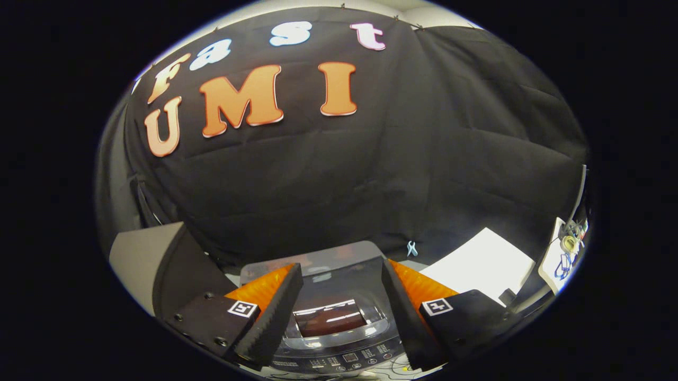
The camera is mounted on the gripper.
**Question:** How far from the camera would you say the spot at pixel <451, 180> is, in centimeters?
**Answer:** ~84.1 cm

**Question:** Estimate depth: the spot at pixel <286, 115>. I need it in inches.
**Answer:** ~25.3 in

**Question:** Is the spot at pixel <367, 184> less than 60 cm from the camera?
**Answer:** no

